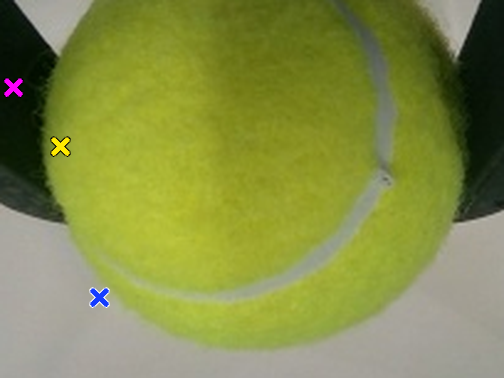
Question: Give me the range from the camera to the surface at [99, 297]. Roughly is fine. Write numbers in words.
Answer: Thirty-one centimetres

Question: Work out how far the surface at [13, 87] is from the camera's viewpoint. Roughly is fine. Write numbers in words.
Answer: Nine centimetres

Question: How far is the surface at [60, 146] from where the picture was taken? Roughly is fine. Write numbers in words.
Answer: Eight centimetres

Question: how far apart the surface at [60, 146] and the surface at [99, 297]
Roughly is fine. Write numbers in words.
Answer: Twenty-five centimetres

